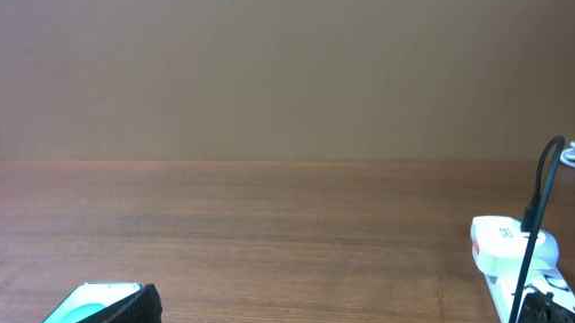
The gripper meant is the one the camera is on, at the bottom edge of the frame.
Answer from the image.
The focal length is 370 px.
1. How far must the arm move sideways so the gripper is aligned with the phone in millimetres? Leave out the unit. Use signs: + is right.
-235
2. Approach-axis distance from fingertips to the phone, please. (Unit: millimetres) Leave out the unit.
196
